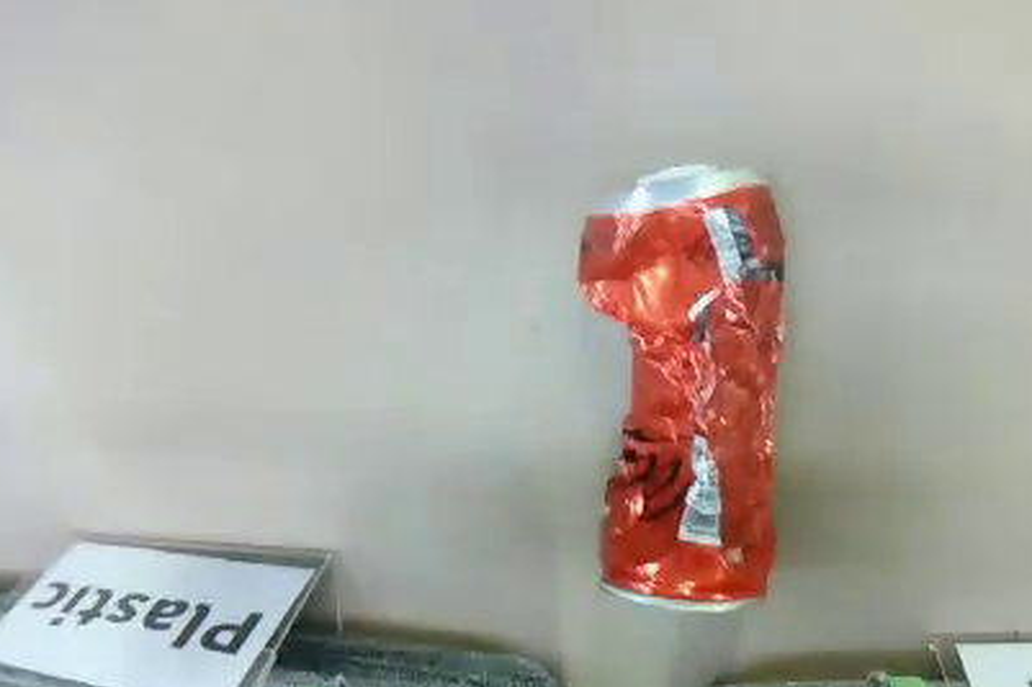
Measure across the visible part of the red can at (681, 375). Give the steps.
Actual size ~ 12.2 cm
Edges: (681, 168), (681, 605)
Size in the image = 605 - 168 = 437 px
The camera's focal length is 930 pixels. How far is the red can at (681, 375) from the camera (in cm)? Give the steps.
Distance from the camera = focal length * actual size / size in the image = 930 * 12.2 / 437 = 26.0 cm
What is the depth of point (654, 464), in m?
0.271
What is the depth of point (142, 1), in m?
0.292
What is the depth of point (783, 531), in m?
0.300
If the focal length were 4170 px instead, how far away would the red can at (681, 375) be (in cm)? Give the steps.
Distance from the camera = focal length * actual size / size in the image = 4170 * 12.2 / 437 = 116.4 cm
